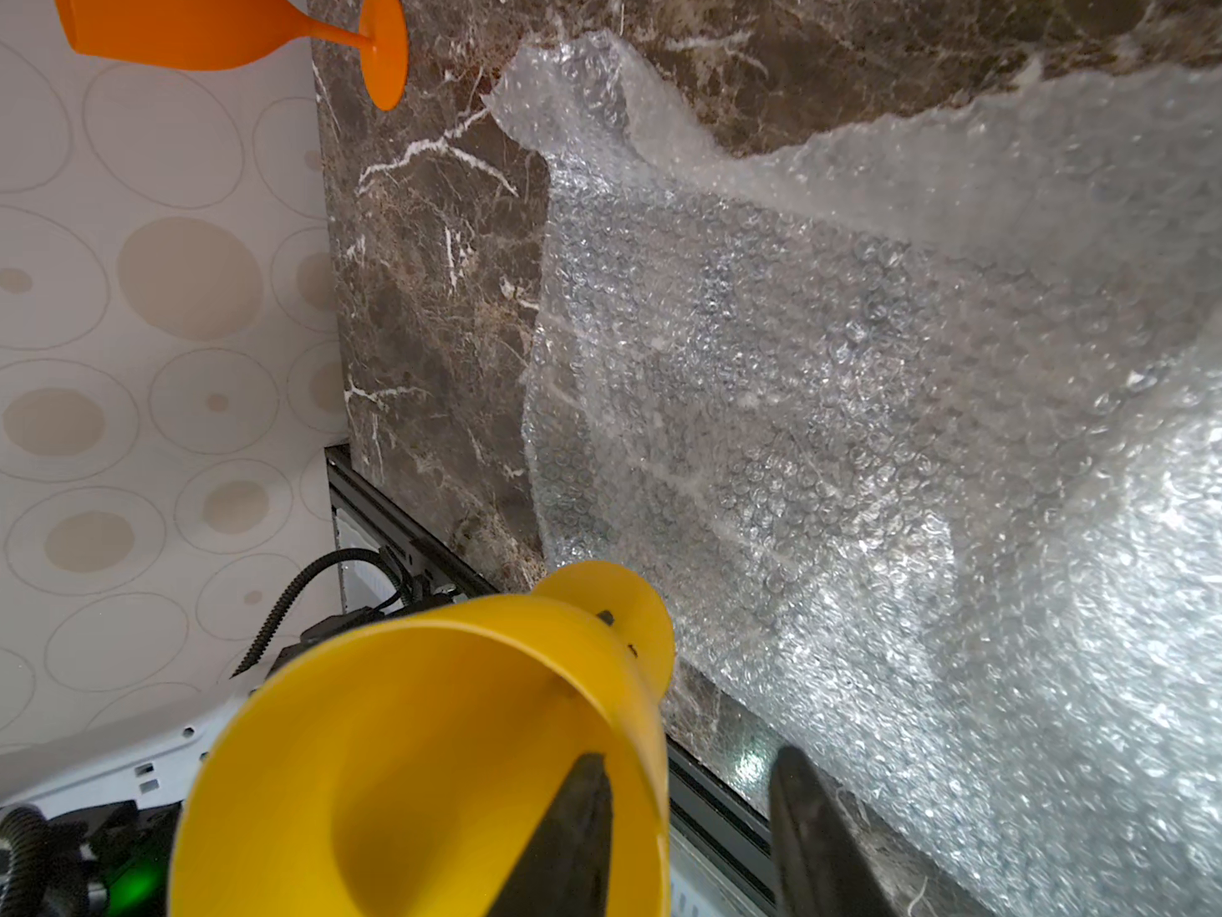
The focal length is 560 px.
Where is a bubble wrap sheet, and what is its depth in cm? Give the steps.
Location: (1011, 403)
Edges: (992, 97), (994, 908)
Size in pixels = √((994 − 992)² + (908 − 97)²) = 811 px
Real size ≈ 29.9 cm
Depth = focal length × real size ÷ size in pixels = 560 × 29.9 ÷ 811 = 20.6 cm
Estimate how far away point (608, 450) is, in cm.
34.3
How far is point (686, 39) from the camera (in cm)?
25.5
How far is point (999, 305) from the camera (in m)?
0.197
